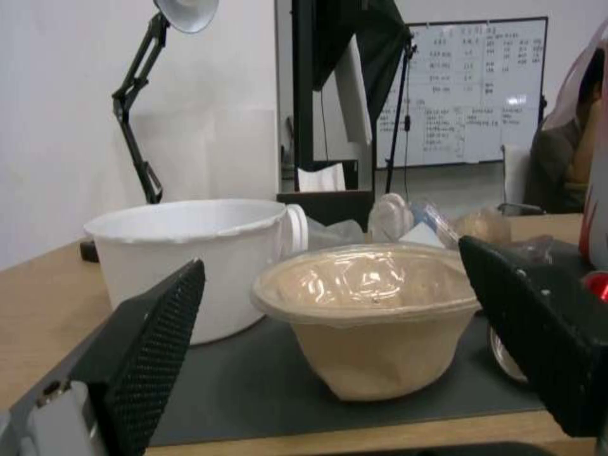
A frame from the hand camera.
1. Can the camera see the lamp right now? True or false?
true
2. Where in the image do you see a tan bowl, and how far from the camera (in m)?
(368, 316), 0.180 m
